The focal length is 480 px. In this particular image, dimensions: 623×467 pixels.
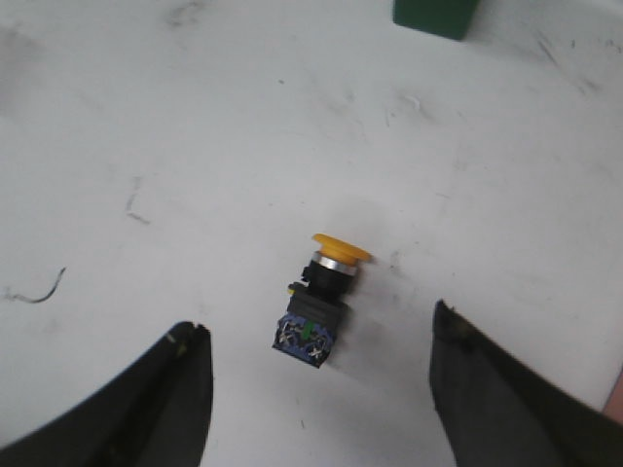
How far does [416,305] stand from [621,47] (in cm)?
21.2

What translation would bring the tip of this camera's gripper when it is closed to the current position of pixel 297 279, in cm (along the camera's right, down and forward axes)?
(-1.0, 0.7, 20.6)

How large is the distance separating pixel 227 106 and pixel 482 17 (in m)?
0.182

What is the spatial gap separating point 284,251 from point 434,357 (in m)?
0.216

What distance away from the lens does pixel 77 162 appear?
345 millimetres

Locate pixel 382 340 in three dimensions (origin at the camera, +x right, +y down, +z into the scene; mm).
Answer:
(48, 77, 313)

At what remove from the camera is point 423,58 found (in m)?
0.324

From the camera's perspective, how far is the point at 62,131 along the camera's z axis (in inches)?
13.69

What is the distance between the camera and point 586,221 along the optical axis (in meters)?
0.306

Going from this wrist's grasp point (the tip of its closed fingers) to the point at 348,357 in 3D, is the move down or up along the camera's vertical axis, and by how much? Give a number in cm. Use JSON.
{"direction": "down", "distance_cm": 5.7}

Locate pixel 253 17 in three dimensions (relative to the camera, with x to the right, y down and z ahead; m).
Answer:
(-0.039, -0.144, 0.340)

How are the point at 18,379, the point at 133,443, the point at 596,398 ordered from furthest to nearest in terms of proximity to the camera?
the point at 18,379 → the point at 596,398 → the point at 133,443

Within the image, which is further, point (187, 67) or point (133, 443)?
point (187, 67)

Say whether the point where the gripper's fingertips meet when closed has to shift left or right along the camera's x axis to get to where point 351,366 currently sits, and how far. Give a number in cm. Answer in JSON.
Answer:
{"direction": "right", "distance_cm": 2.5}

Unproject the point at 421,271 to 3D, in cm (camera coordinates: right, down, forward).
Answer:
(7.4, 3.3, 31.4)

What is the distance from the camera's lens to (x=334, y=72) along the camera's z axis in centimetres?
33.1

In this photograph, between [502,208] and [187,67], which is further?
[187,67]

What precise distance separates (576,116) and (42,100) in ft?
1.210

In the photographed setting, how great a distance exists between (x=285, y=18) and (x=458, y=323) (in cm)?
28.8

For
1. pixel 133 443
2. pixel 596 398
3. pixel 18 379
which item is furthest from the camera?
pixel 18 379

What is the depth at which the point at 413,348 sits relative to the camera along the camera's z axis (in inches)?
12.24

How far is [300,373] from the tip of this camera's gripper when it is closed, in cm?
21.2

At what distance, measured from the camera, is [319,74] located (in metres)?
0.332

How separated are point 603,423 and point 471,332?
0.108ft

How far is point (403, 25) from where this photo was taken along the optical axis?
32.6cm

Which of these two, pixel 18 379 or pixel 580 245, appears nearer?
pixel 580 245

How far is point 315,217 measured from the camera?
324 millimetres
